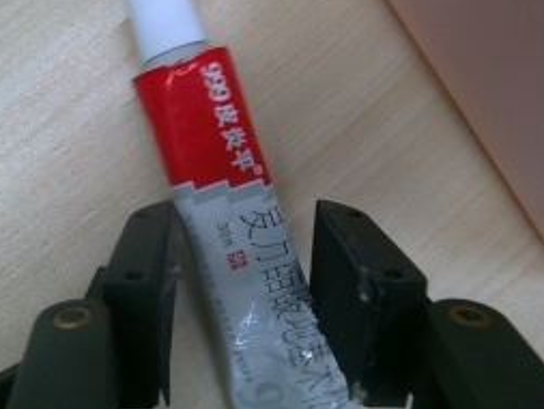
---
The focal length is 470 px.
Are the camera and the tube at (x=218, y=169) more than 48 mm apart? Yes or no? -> Yes.
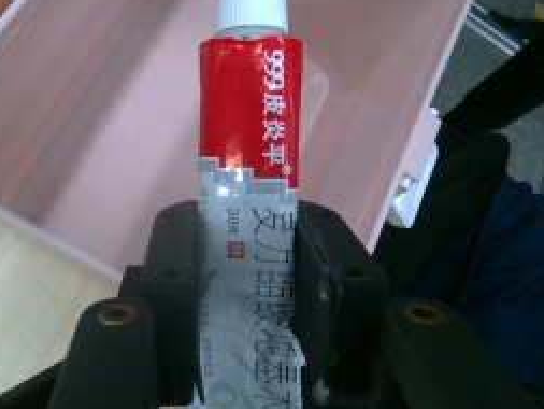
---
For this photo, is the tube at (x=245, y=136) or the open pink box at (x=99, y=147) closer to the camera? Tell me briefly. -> Should be the tube.
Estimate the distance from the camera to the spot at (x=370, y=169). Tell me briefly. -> It's roughly 227 mm from the lens.
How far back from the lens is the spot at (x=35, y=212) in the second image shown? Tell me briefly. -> 251 mm, roughly.
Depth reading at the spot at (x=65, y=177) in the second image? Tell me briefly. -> About 261 mm.
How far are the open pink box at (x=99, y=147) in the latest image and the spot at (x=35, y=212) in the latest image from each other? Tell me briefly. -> Around 54 mm.
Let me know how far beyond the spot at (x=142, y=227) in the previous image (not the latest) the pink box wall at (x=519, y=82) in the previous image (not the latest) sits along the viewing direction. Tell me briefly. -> It's 28 mm farther away.
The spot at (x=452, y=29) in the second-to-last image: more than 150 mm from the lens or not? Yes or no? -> No.
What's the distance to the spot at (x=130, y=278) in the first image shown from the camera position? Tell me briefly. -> Roughly 68 mm.
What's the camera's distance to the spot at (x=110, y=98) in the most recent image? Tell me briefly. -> It's 281 mm away.
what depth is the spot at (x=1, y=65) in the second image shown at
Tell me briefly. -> Around 163 mm.
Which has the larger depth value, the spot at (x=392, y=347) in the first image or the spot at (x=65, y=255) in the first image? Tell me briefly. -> The spot at (x=65, y=255) in the first image, I'd say.
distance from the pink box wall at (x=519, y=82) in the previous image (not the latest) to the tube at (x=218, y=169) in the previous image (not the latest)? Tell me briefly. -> Straight line: 68 mm.
